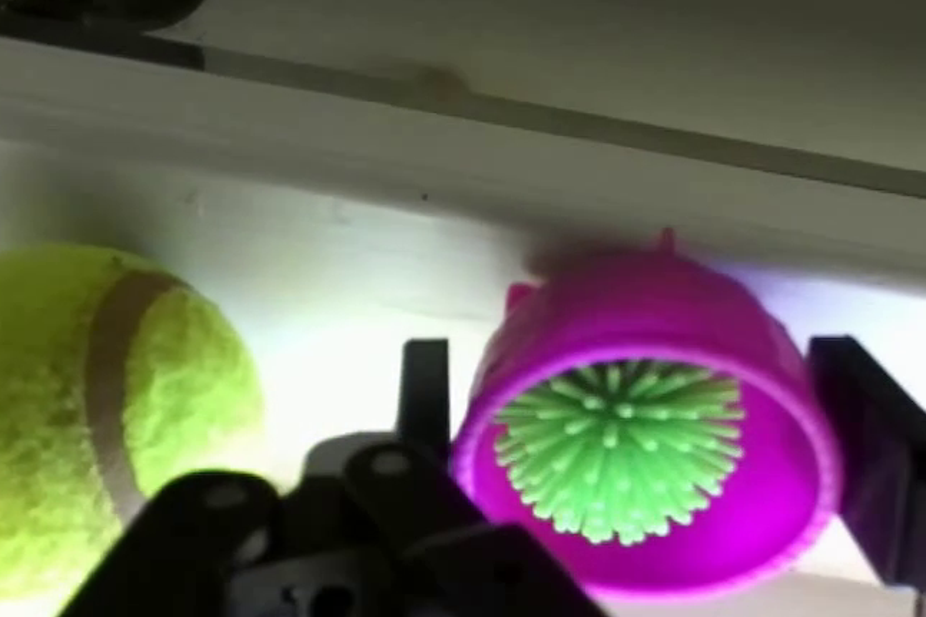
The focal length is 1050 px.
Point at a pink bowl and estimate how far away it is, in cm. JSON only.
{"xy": [637, 305], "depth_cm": 15.3}
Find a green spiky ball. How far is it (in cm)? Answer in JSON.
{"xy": [617, 453], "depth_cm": 16.4}
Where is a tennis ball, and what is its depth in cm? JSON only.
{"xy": [57, 374], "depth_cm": 14.4}
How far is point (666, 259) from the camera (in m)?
0.168
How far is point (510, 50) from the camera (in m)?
0.480
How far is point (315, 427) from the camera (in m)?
0.210
